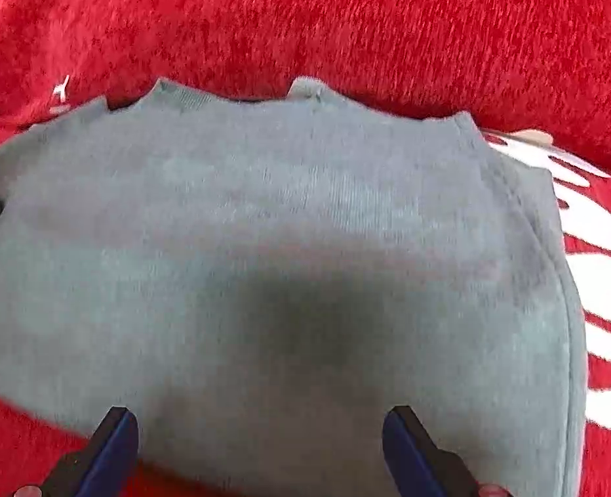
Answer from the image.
Which one's nearer, the spot at pixel (115, 47) or the spot at pixel (452, 28)? Return JSON.

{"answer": "spot at pixel (452, 28)"}

Find the distance between the spot at pixel (41, 331) and the camera. I need it in inches. A rough figure will do. Return JSON.

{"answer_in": 6}

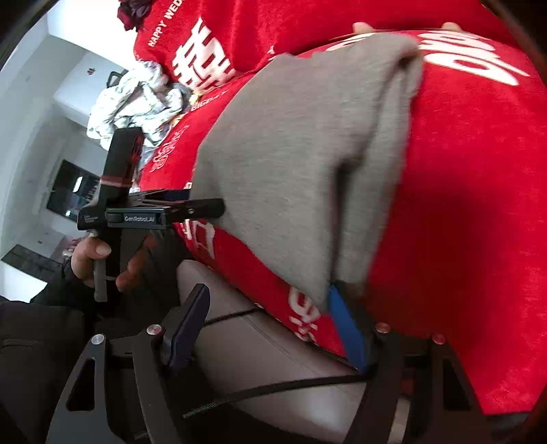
Which one's nearer, the spot at pixel (144, 88) or the spot at pixel (443, 220)? Return JSON.

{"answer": "spot at pixel (443, 220)"}

Find the distance between the spot at pixel (387, 236) and the camera. I need it in inches. A rough figure will do. Return JSON.

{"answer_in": 4}

